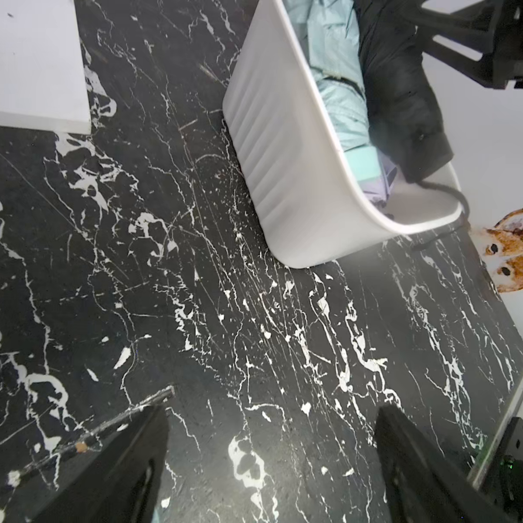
> Where do I need to move, side to side and up and down, to be pointing at the white oblong plastic storage box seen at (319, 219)? Report lengths in mm. A rough figure will do.
right: 36 mm, then up: 7 mm
> Can you tell how far the white oblong plastic storage box is from the camera? Report lengths in mm. A rough figure will do.
233 mm
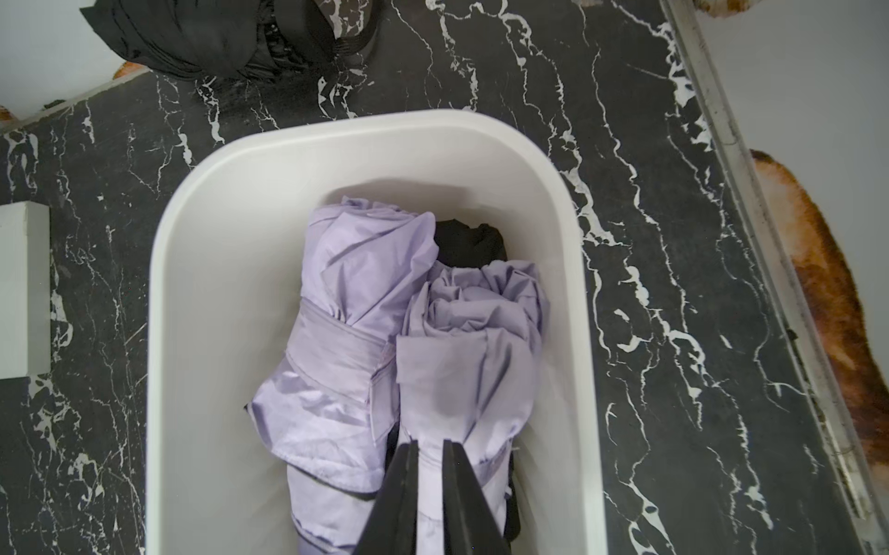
> Where do I need to move, side to side and up and down, to be pointing at the white oblong plastic storage box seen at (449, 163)? Report lengths in mm. A rough figure will do.
right: 6 mm, then up: 71 mm
> Can you tell how far the white oblong plastic storage box is from the camera? Report lengths in mm. A rough figure will do.
134 mm
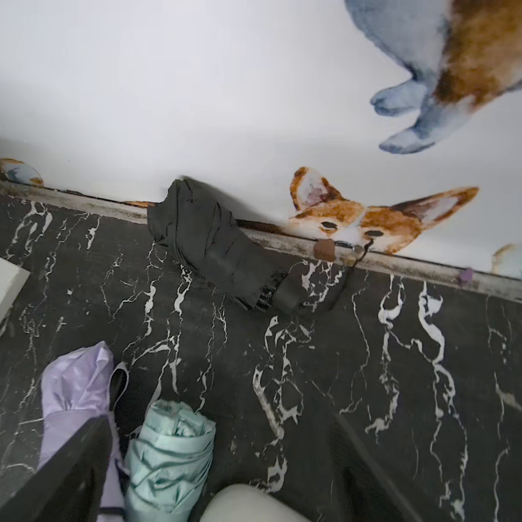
> Where do I need to move, side to side and up and down, to be pointing at the fabric seen at (169, 453)? Report lengths in mm. A rough figure will do.
left: 41 mm, then down: 144 mm
> Can you tell how far the fabric seen at (169, 453) is from the camera? Report lengths in mm. A rough figure will do.
235 mm
